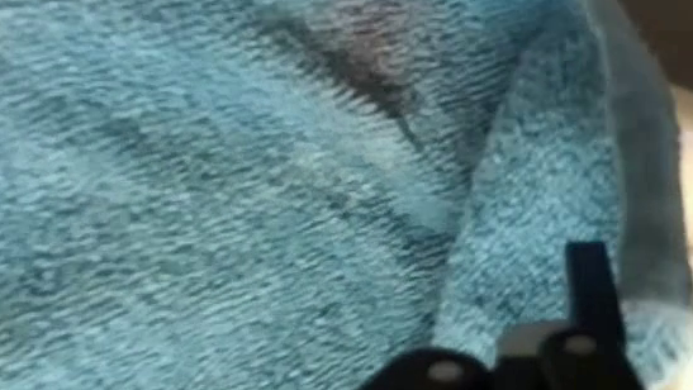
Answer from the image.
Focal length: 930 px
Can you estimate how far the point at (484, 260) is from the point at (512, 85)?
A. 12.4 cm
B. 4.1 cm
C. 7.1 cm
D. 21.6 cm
B. 4.1 cm
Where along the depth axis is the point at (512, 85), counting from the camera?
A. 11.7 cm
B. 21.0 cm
B. 21.0 cm
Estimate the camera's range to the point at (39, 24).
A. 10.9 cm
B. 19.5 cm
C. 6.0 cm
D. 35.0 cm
B. 19.5 cm
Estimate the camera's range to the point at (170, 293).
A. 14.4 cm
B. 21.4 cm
B. 21.4 cm
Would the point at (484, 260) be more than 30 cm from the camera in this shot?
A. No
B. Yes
A. No
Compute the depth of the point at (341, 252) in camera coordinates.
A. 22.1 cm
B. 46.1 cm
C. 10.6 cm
A. 22.1 cm
